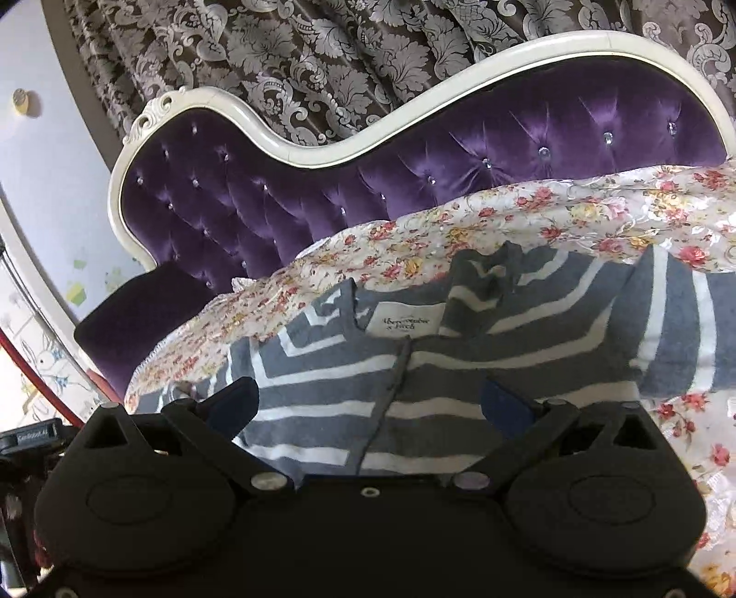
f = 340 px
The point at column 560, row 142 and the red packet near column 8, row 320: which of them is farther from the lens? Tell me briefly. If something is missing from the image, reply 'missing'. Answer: missing
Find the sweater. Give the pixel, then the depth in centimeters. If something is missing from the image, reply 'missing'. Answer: column 321, row 382, 26.8 cm
